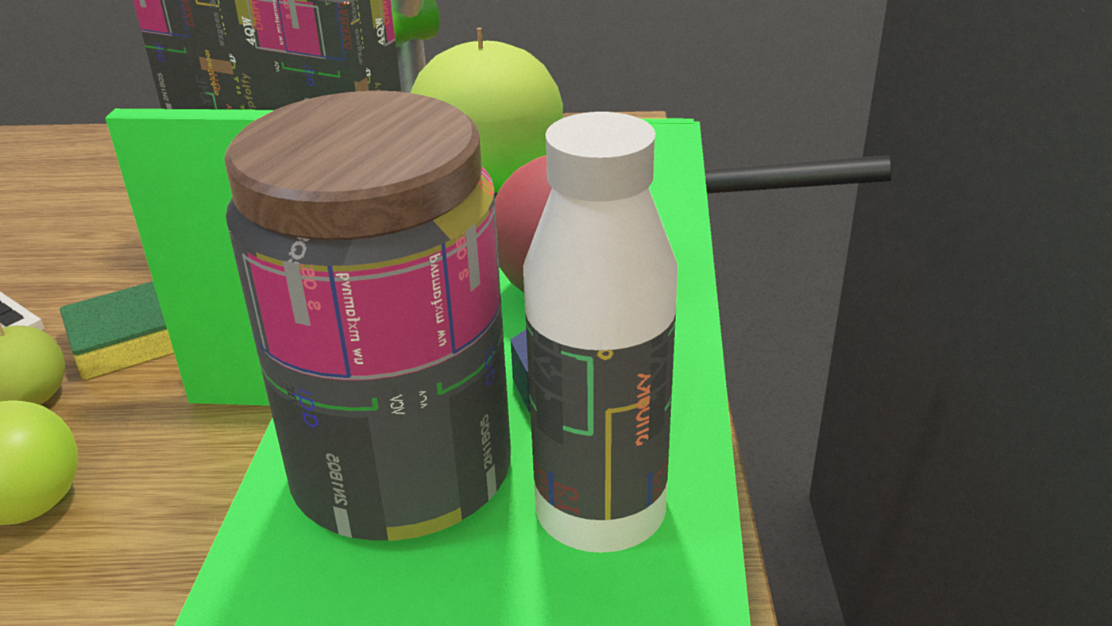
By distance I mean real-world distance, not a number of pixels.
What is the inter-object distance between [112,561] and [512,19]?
320.4cm

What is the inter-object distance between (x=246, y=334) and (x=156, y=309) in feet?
0.488

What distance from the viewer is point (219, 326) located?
745mm

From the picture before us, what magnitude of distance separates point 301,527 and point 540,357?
0.372ft

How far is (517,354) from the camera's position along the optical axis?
398 millimetres

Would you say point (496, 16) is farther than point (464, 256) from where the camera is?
Yes

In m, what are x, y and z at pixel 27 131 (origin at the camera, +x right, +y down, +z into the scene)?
(-0.644, -0.221, 1.240)

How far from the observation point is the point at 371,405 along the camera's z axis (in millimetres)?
305

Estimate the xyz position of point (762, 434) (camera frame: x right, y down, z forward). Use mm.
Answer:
(356, 209, 1753)

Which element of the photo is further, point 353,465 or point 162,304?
point 162,304

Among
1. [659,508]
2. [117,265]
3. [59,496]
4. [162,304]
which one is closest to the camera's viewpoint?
[659,508]

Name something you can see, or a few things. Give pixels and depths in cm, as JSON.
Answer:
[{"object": "jar", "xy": [375, 307], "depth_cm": 28.6}, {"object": "bottle", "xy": [600, 337], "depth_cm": 29.0}]

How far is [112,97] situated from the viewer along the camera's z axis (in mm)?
3108

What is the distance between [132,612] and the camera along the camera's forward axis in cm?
62.6

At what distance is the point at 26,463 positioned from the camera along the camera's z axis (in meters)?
0.654

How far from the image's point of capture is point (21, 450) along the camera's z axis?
0.654 metres

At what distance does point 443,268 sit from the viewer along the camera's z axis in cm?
29.0

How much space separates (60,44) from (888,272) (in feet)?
10.713
